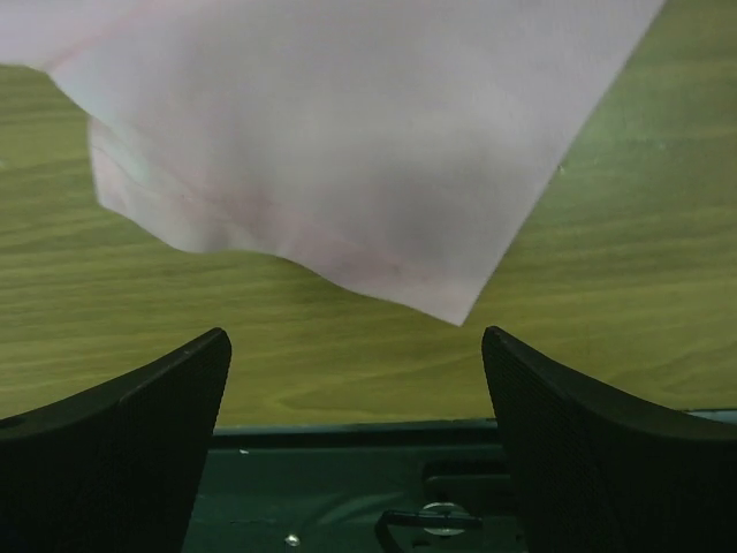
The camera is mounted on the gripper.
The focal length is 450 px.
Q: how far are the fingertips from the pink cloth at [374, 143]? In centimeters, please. 6.5 cm.
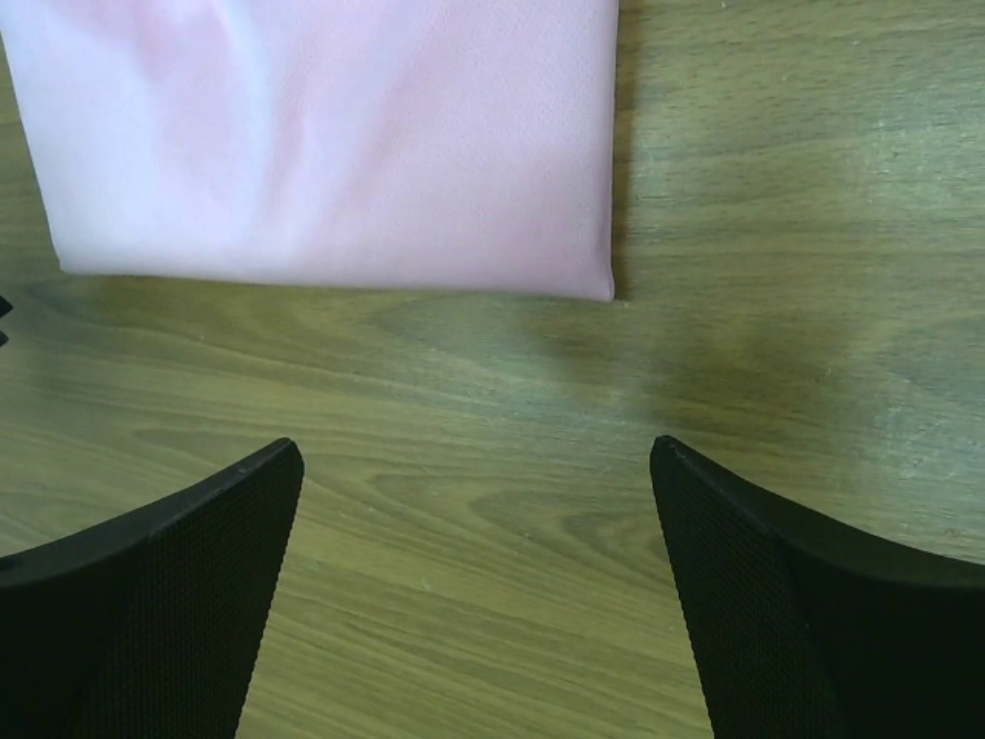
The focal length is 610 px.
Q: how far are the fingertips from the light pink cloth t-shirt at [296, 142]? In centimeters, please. 11.3 cm.
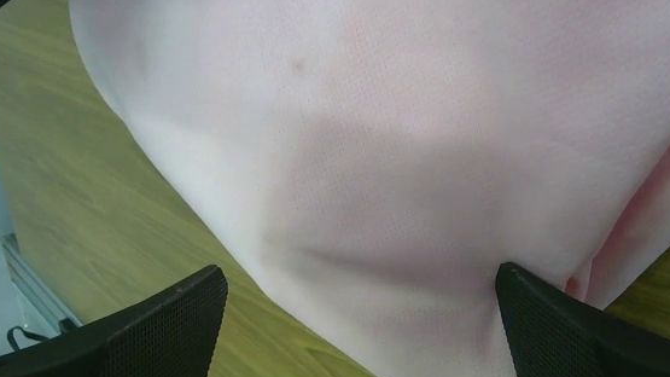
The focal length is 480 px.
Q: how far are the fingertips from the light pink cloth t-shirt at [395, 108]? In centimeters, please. 5.2 cm.
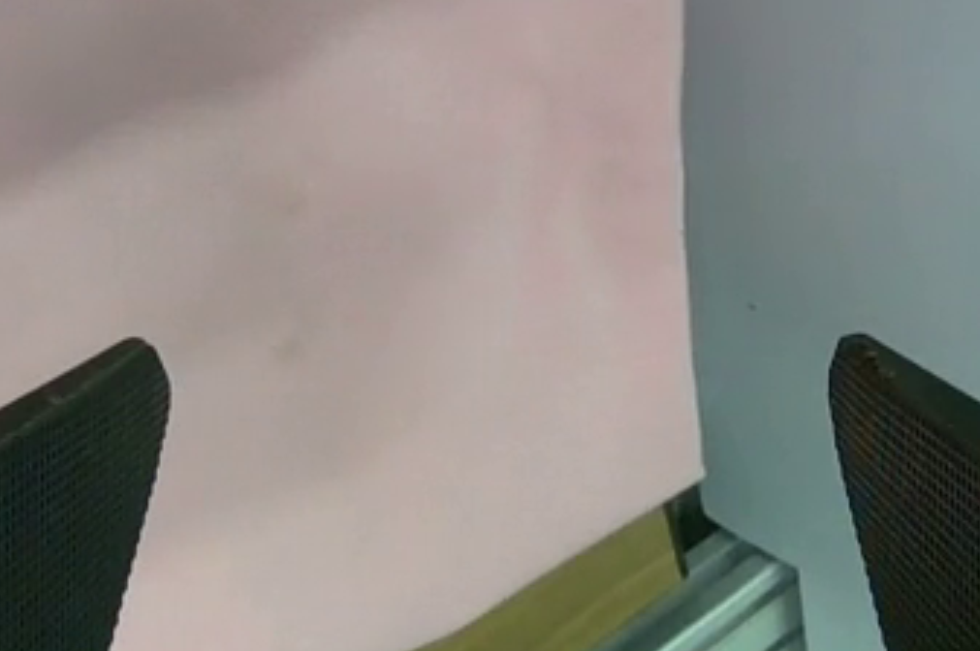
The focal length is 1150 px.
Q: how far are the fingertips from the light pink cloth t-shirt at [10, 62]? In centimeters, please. 10.4 cm.
